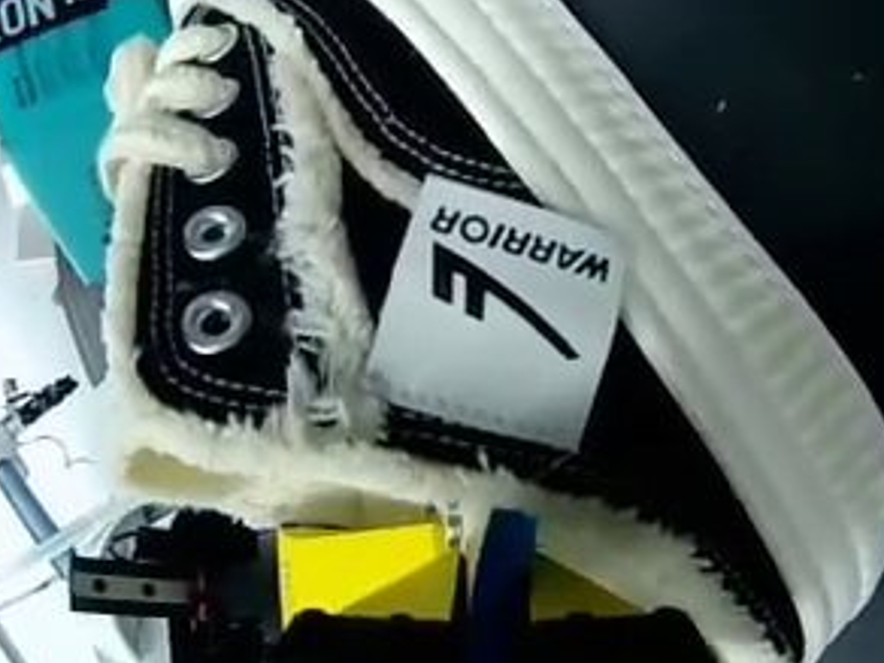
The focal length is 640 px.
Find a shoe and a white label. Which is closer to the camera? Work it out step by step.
Shoe: pixel (367, 59), depth ≈ 11.9 cm
White label: pixel (504, 304), depth ≈ 9.8 cm
Comparison: 9.8 < 11.9
Answer: white label
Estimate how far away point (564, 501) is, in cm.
9.0
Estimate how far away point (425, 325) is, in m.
0.097
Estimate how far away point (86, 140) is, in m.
0.397
